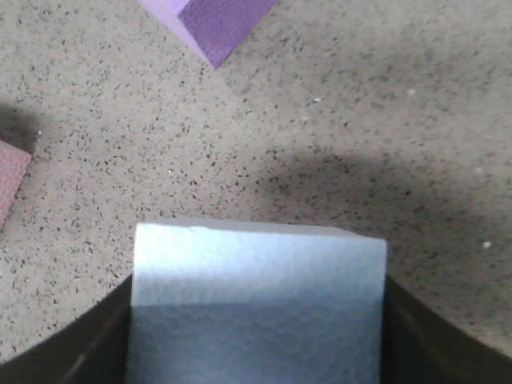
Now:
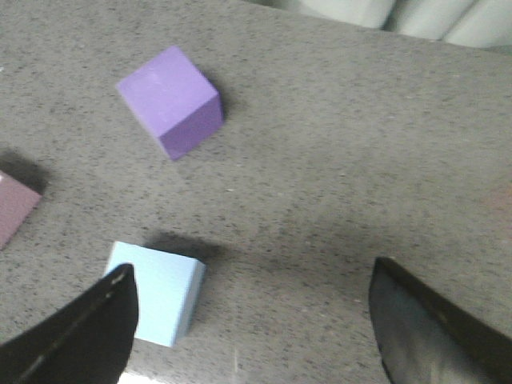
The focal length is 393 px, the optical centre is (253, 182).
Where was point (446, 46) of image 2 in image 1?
out of view
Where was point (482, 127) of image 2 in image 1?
out of view
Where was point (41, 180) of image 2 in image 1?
[26, 131]
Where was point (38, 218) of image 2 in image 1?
[35, 189]
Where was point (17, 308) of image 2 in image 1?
[35, 325]
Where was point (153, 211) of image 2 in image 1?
[200, 154]
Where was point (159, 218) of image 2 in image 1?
[212, 164]
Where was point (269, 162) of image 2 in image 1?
[380, 38]
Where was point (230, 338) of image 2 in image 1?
hidden
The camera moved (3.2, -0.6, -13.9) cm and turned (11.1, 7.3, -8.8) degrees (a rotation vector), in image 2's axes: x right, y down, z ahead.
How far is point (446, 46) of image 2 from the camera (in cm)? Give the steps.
Same point in image 1: out of view, so can't triangulate
Depth by eye ≈ 39.9 cm
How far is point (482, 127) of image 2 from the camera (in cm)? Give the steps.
Same point in image 1: out of view, so can't triangulate
Depth by eye ≈ 37.6 cm
